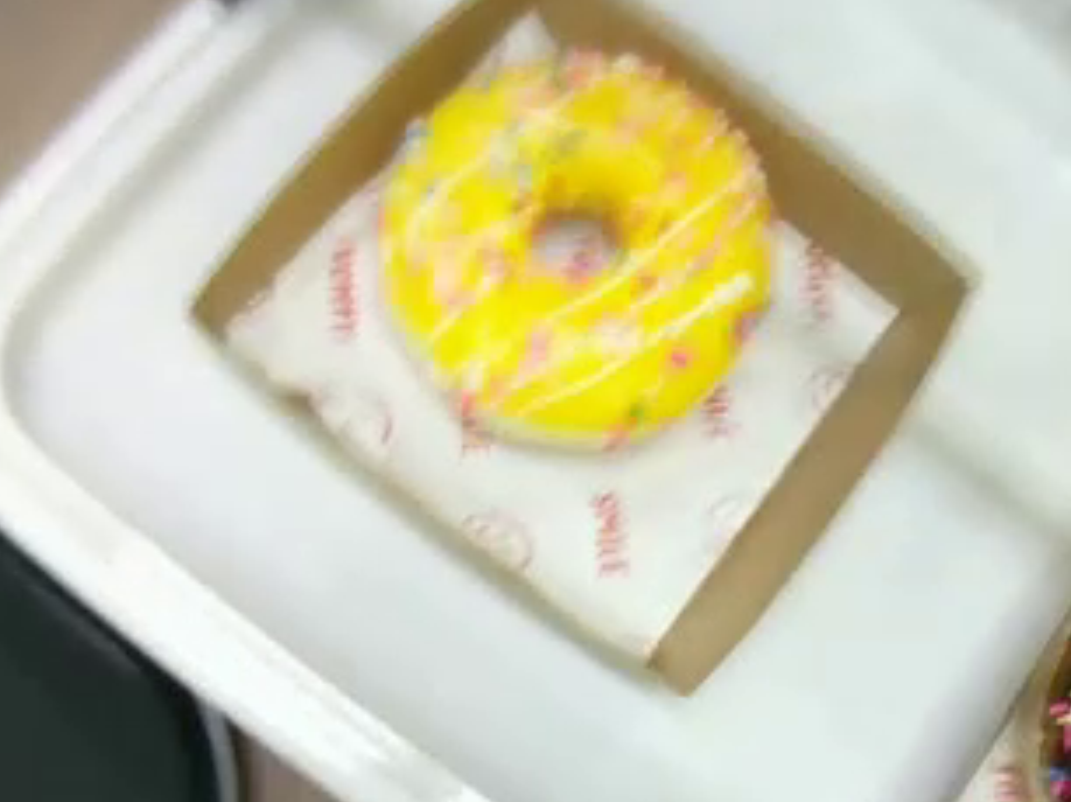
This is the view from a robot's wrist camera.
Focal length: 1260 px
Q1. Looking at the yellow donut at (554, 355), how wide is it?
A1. The real width of the yellow donut at (554, 355) is roughly 0.089 m.

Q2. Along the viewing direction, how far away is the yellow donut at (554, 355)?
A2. The depth at the yellow donut at (554, 355) is 0.275 m.

